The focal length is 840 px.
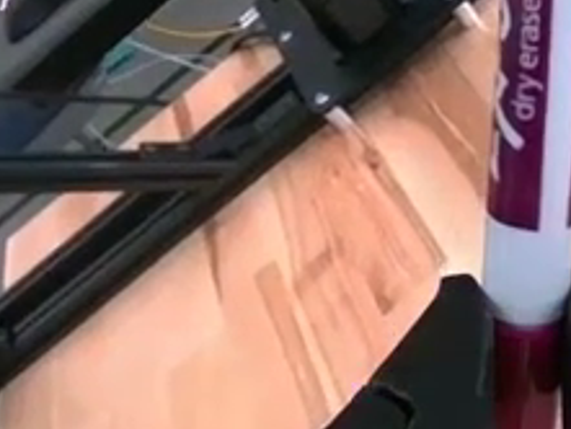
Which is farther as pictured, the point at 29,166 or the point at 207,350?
the point at 29,166

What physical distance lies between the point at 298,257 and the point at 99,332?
163mm

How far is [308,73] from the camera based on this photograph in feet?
1.86

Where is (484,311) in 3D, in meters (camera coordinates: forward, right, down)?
(0.092, 0.022, 0.011)

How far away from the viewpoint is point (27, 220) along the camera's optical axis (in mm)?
774

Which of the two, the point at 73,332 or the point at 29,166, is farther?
the point at 73,332

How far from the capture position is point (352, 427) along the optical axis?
0.07 metres

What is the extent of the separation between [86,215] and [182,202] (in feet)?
0.42

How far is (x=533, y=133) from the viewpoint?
0.265 feet

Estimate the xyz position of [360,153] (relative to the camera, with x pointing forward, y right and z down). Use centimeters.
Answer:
(51.5, 4.7, -3.7)

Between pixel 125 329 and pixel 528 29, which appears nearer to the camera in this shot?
pixel 528 29

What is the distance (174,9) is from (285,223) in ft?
1.40

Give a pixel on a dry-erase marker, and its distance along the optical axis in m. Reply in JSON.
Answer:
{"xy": [528, 89], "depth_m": 0.079}

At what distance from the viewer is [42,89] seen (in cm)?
85.5

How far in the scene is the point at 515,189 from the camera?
0.09m

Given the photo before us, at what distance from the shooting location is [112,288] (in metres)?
0.60

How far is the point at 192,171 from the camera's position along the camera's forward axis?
561 millimetres

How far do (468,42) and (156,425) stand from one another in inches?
11.34
